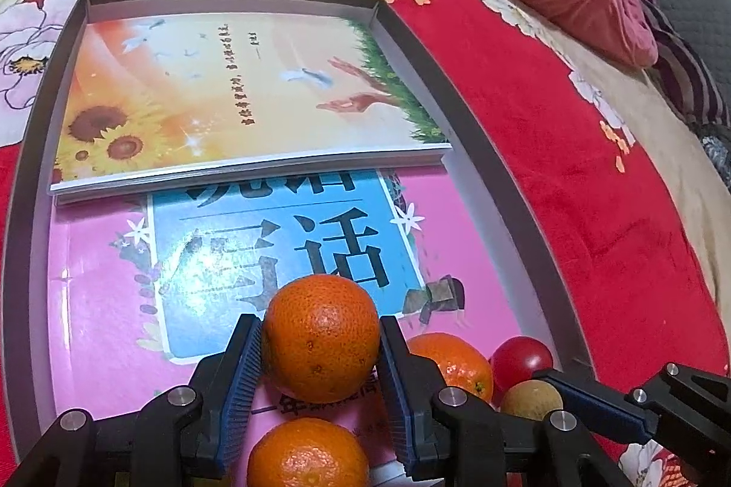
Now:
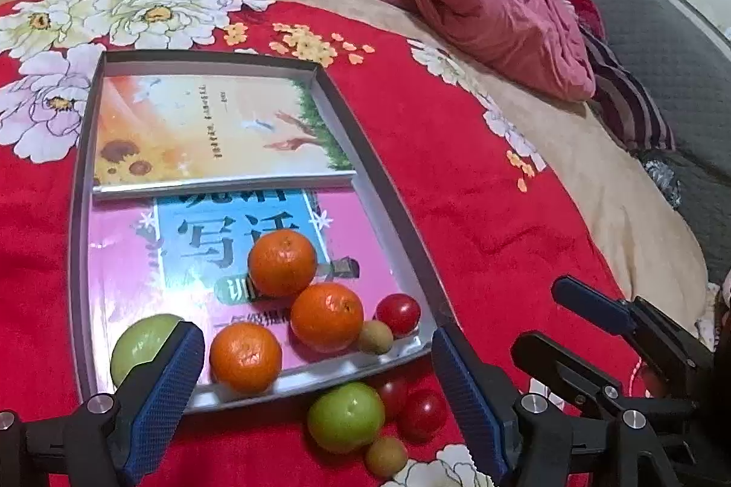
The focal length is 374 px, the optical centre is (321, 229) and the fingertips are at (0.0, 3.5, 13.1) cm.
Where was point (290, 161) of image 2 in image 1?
[358, 128]
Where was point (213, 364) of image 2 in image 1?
out of view
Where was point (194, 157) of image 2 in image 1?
[210, 126]
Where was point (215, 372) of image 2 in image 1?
out of view
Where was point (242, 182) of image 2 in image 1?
[288, 163]
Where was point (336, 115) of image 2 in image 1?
[411, 66]
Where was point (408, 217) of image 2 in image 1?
[533, 217]
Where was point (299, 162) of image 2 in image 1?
[371, 130]
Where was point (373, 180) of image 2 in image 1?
[474, 157]
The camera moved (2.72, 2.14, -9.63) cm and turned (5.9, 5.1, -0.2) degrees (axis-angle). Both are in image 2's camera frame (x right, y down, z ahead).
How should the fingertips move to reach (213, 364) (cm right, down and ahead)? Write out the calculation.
In image 1: out of view, so can't triangulate
Estimated depth ≈ 17.6 cm
Right of the camera ≈ -5.5 cm
Down from the camera ≈ 6.8 cm
Offset = (right, down, depth) - fingertips = (-5.5, 6.8, 17.6) - (0.0, 3.5, 13.1) = (-5.5, 3.3, 4.5) cm
Between the fingers? no
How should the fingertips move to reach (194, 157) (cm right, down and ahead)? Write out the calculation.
In image 1: (210, 126)
Lens distortion: too large to triangulate
Estimated depth ≈ 26.1 cm
Right of the camera ≈ -9.4 cm
Down from the camera ≈ -5.3 cm
Offset = (right, down, depth) - fingertips = (-9.4, -5.3, 26.1) - (0.0, 3.5, 13.1) = (-9.4, -8.8, 13.0) cm
Between the fingers? no
